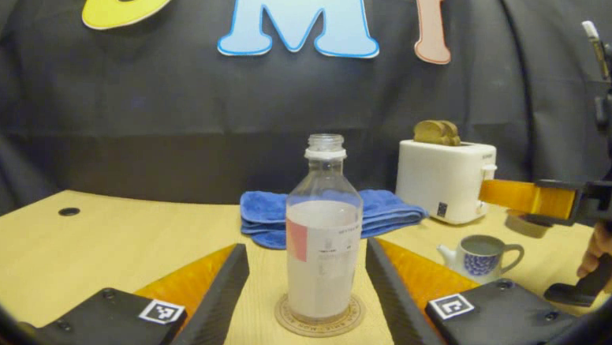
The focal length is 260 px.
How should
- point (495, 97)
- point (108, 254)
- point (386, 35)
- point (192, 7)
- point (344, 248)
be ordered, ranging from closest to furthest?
1. point (344, 248)
2. point (108, 254)
3. point (192, 7)
4. point (386, 35)
5. point (495, 97)

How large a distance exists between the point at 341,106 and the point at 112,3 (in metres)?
0.716

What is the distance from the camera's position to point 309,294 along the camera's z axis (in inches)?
8.07

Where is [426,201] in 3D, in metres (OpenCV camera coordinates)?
(0.261, 0.080, 0.505)

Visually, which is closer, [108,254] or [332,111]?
[108,254]

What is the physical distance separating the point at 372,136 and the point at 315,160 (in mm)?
414

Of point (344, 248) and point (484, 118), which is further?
point (484, 118)

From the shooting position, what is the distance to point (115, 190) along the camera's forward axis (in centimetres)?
50.8

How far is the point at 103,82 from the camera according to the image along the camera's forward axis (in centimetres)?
43.2

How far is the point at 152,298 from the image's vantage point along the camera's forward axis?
0.078 m

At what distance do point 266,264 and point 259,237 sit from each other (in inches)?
3.01

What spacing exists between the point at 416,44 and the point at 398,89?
160 mm

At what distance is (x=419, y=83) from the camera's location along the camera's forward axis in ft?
1.822

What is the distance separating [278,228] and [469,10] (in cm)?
91.4

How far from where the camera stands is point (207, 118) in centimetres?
49.7

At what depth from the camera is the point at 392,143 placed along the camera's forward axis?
0.574m

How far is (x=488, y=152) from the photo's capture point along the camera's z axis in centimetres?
39.4

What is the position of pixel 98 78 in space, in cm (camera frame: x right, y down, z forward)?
(-52.2, -24.1, 42.6)

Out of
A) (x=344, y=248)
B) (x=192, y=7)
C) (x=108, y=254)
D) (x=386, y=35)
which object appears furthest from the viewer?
(x=386, y=35)

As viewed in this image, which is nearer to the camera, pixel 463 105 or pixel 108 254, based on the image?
pixel 108 254

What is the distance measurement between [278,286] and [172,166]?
0.382m

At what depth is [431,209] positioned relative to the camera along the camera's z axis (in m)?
0.492

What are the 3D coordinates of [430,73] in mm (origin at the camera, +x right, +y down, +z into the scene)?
(331, -283, 554)
